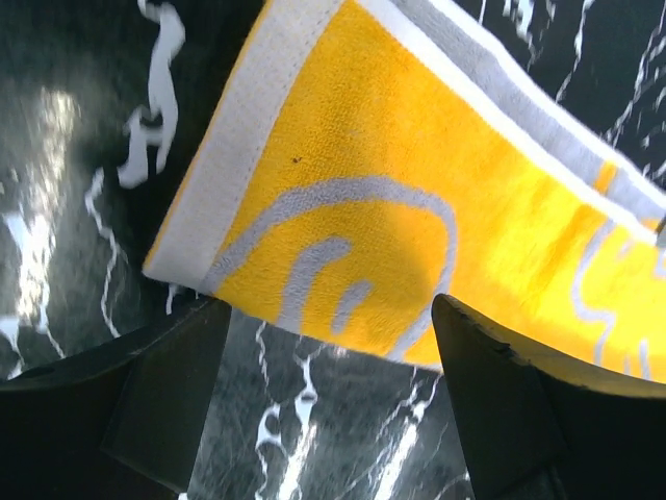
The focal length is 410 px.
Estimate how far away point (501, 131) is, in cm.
16.2
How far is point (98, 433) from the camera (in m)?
0.069
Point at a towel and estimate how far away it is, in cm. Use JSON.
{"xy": [382, 166], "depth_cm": 14.6}
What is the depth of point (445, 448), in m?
0.234
